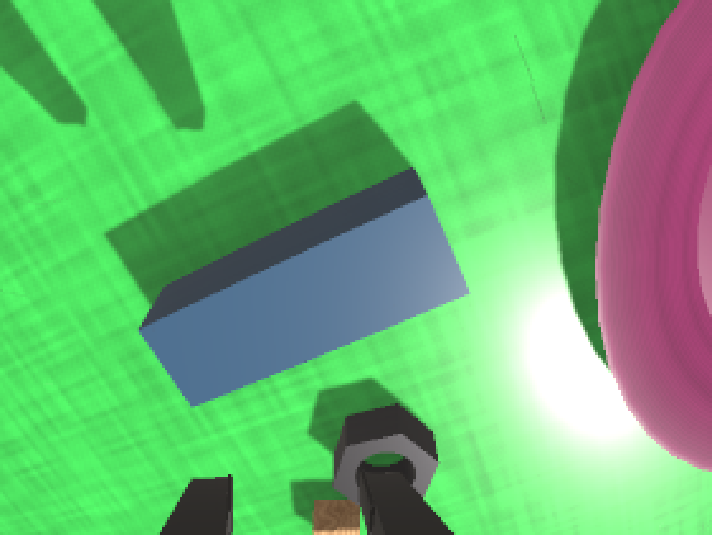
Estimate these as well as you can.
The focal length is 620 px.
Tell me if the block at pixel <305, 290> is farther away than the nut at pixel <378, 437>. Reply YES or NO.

NO

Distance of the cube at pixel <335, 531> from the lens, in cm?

The cube at pixel <335, 531> sits about 25.2 cm away.

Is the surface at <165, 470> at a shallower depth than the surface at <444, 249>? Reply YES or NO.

NO

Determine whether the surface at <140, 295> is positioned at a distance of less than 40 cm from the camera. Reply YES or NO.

YES

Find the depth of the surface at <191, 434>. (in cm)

I'd say 25.5 cm.

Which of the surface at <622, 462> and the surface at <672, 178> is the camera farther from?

Looks like the surface at <622, 462>.

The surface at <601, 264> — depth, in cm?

Approximately 20.6 cm.

